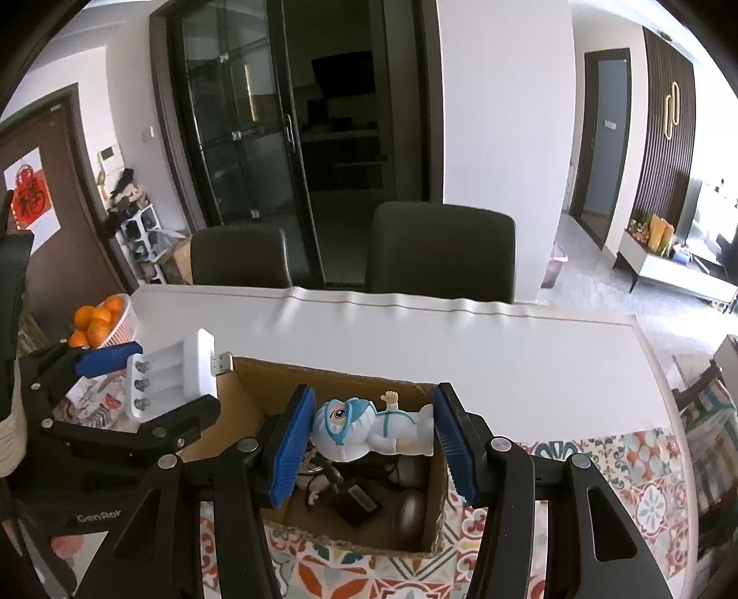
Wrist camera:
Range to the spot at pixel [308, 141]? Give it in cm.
About 277.8 cm.
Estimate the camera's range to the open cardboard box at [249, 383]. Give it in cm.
Roughly 30.2 cm from the viewpoint.
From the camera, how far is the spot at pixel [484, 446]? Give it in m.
Close to 0.073 m.
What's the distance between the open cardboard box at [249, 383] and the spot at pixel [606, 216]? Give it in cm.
~357.3 cm
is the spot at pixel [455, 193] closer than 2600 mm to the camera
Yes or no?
Yes
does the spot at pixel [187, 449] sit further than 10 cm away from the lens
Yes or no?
Yes
